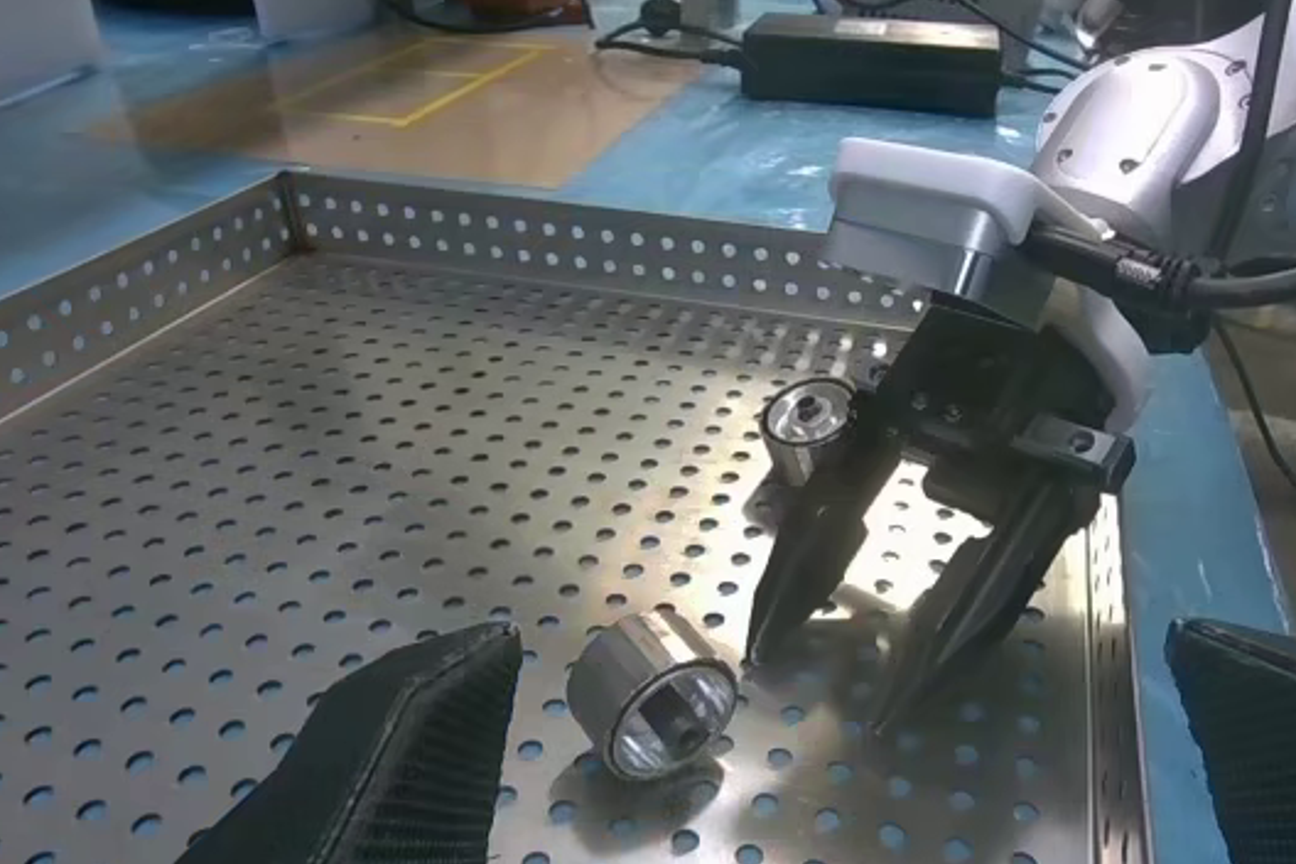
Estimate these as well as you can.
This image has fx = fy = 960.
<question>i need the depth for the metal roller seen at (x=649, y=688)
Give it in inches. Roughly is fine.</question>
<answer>approx. 8 in</answer>
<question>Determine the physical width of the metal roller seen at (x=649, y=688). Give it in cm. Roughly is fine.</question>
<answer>approx. 4 cm</answer>
